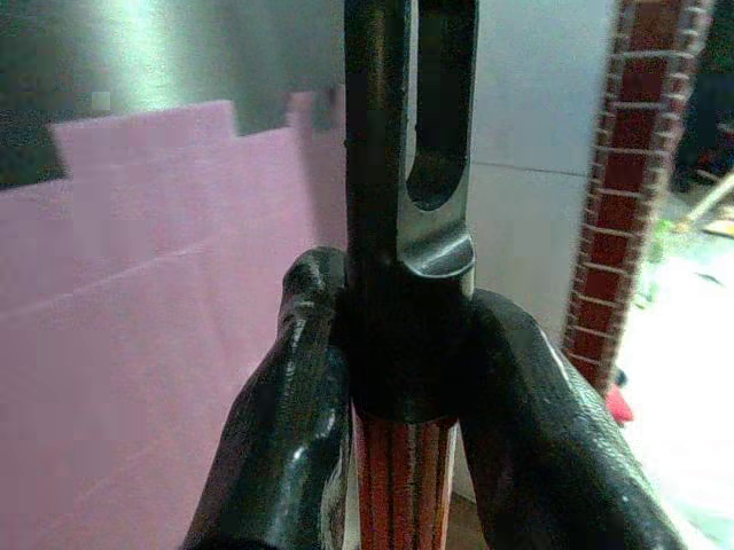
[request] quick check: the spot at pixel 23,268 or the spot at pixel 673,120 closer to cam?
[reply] the spot at pixel 23,268
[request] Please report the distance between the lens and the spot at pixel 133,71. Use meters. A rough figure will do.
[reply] 0.35 meters
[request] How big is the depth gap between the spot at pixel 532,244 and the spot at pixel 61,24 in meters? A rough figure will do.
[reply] 0.32 meters
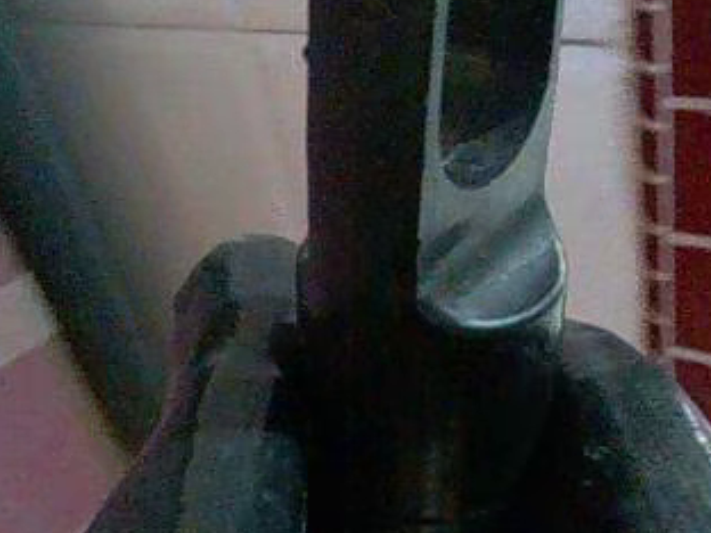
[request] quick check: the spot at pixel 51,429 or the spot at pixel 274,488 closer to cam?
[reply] the spot at pixel 274,488
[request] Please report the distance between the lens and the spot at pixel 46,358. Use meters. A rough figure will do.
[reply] 0.45 meters
